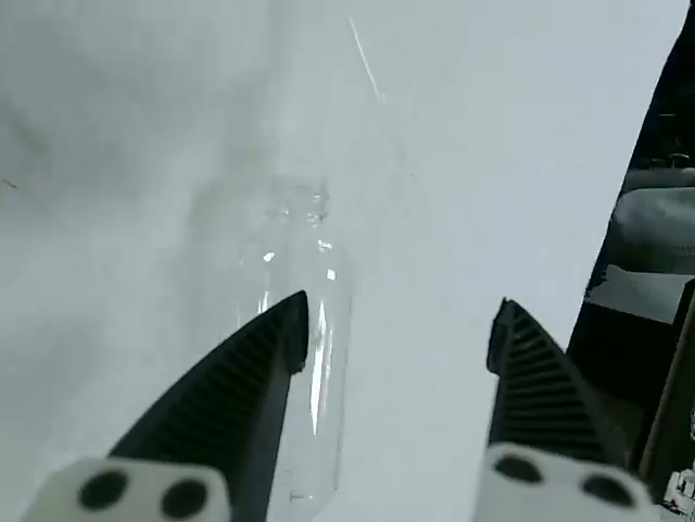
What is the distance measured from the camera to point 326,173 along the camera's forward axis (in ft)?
0.654

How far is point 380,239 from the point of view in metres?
0.229

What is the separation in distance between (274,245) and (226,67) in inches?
2.55

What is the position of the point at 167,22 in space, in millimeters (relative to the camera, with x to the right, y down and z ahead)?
(-58, -73, 150)

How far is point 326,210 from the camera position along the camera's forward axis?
20.4 cm

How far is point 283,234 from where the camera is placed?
0.630ft

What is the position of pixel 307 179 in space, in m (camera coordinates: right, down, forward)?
(-0.020, -0.032, 0.194)

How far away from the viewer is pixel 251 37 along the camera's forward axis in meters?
0.167

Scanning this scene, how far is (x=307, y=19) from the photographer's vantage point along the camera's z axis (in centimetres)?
17.9

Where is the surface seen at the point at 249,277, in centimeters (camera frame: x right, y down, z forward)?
(-4.1, 0.6, 18.5)

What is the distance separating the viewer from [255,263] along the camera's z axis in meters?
0.186

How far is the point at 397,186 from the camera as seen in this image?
0.754 feet

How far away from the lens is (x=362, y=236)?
0.221 m
